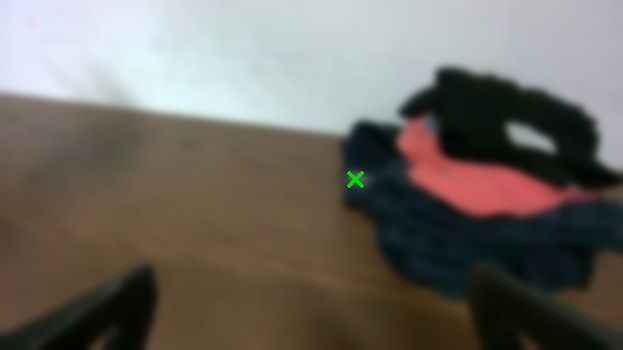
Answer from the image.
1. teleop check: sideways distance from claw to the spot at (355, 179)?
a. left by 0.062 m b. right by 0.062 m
b.
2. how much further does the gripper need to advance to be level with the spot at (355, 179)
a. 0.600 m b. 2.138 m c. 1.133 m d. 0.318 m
d.
